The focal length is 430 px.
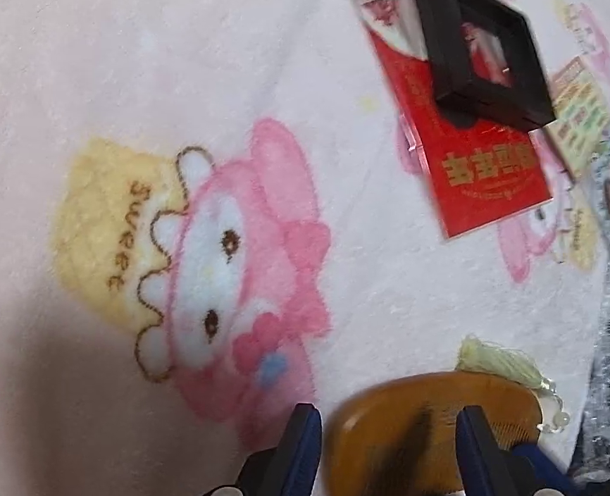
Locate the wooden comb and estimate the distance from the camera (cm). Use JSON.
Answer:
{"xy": [424, 447], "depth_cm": 13.4}

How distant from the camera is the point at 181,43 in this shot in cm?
12.0

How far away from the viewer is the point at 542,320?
0.177 m

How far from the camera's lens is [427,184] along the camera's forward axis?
15.7cm

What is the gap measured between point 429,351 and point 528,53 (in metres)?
0.162

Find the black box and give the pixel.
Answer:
(479,52)

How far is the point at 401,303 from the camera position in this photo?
0.473 ft

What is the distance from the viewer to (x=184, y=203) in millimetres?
115

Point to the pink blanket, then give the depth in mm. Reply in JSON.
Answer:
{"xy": [106, 58], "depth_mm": 108}

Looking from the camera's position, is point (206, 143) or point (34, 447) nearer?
point (34, 447)

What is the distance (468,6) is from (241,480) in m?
0.216

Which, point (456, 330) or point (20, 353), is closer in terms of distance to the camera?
point (20, 353)

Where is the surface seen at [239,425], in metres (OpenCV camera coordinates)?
(-0.020, 0.049, 0.115)

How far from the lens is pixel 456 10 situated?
0.521 ft

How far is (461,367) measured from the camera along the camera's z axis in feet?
0.495

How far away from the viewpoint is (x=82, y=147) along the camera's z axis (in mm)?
103

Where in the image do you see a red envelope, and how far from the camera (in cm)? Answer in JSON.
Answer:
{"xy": [458, 157], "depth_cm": 16.8}

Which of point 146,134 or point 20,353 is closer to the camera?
point 20,353

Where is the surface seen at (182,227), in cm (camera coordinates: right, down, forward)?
(-3.3, -0.6, 11.4)

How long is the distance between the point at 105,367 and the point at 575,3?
0.401m

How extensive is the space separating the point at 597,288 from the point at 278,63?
8.15 inches
